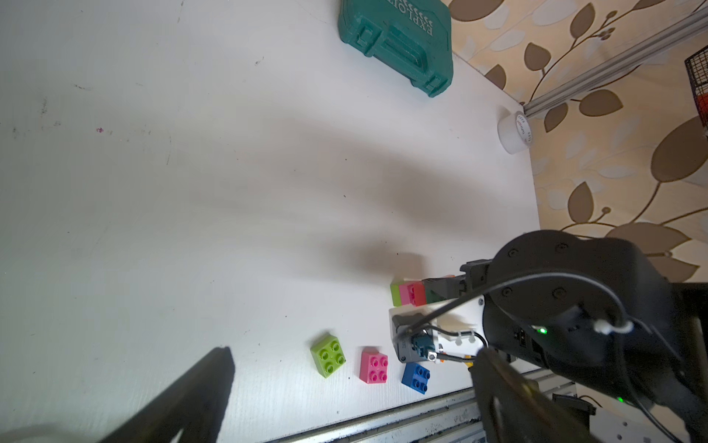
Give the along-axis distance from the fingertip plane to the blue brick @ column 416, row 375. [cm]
About 16.3 cm, forward only.

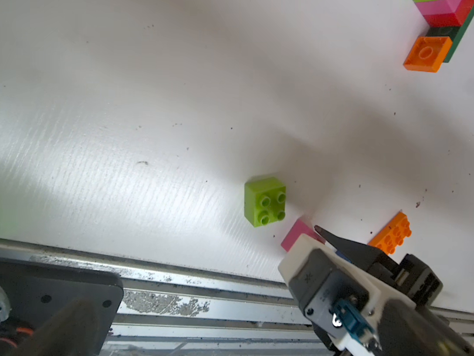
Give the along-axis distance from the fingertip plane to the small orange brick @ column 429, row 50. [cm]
About 23.8 cm, forward only.

